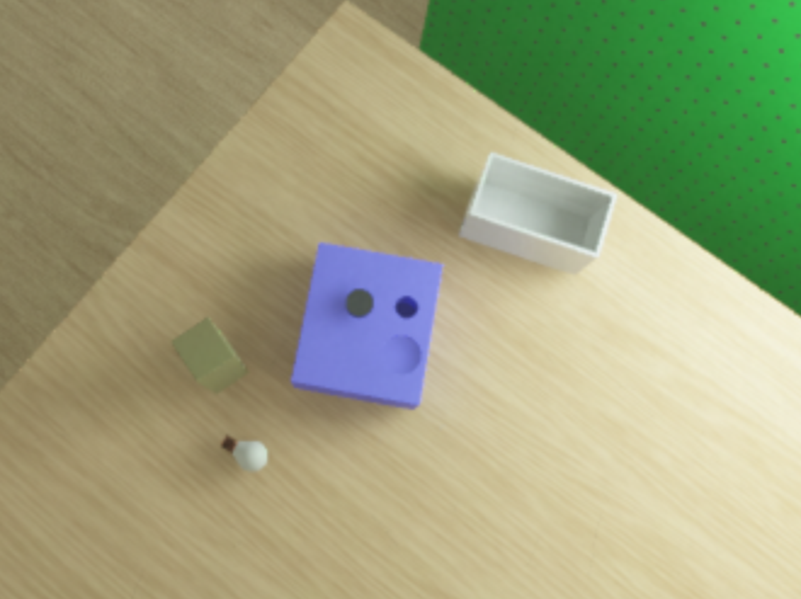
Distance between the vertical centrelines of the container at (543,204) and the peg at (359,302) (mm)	199 mm
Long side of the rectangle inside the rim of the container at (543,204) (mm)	120 mm
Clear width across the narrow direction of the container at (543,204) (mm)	60 mm
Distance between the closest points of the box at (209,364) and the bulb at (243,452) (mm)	42 mm
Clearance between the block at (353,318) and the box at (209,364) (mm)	47 mm
